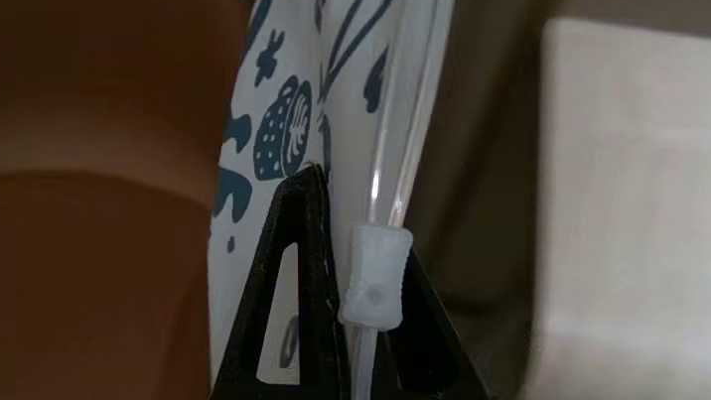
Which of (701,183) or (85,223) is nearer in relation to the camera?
(701,183)

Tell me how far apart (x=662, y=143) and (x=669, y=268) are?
2.59 inches

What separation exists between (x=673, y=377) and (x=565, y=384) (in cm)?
4.4

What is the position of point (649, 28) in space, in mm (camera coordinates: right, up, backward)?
(155, 92, -367)

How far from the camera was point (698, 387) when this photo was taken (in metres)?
0.292

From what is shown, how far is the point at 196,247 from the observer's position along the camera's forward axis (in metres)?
0.674

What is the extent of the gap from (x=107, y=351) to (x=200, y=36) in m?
0.313

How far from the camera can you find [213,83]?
637mm

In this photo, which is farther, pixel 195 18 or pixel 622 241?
pixel 195 18

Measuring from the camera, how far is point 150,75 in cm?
63.0

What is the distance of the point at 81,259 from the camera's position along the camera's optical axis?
65.3cm

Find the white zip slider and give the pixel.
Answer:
[375, 280]

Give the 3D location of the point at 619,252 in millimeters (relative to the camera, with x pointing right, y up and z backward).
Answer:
(115, -24, -302)

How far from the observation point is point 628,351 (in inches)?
11.31

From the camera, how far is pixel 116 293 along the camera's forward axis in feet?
2.096

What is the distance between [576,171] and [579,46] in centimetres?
7.8

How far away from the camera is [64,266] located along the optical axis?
0.645 metres
